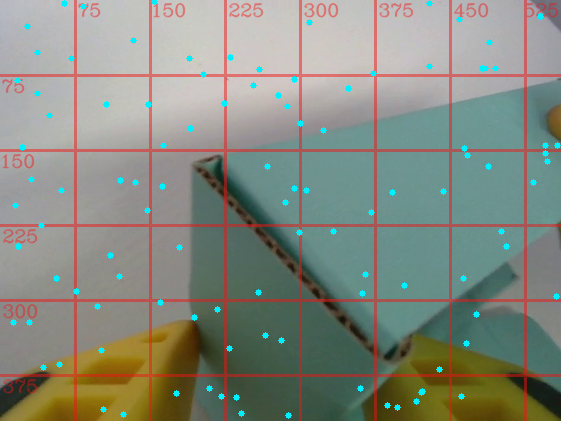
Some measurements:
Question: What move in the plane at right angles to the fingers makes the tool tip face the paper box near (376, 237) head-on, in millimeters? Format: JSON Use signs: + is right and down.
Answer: {"right_mm": 15, "down_mm": -42}

